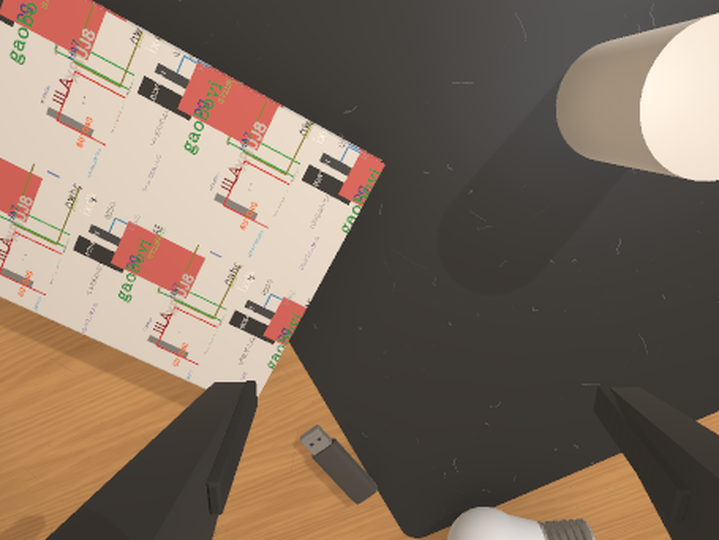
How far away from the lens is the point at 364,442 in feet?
0.959

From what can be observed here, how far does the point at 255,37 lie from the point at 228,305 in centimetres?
11.8

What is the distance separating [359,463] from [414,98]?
0.193 meters

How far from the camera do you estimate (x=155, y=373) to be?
27.7cm

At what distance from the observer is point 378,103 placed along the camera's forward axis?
9.54 inches

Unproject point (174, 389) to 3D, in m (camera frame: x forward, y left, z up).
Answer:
(0.280, 0.096, -0.062)

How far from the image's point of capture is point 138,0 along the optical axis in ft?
0.745

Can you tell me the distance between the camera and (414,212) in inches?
10.12

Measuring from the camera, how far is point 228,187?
0.751ft

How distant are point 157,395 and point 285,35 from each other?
18.9 cm

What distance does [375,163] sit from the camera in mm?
228

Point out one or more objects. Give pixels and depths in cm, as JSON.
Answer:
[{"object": "cylinder", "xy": [685, 97], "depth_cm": 17.6}, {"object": "book", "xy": [97, 169], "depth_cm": 22.5}, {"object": "plug", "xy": [338, 465], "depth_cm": 28.7}]

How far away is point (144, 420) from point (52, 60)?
0.178 meters

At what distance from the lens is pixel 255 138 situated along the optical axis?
223 millimetres

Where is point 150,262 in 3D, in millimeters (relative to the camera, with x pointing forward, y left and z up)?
(237, 92, 3)
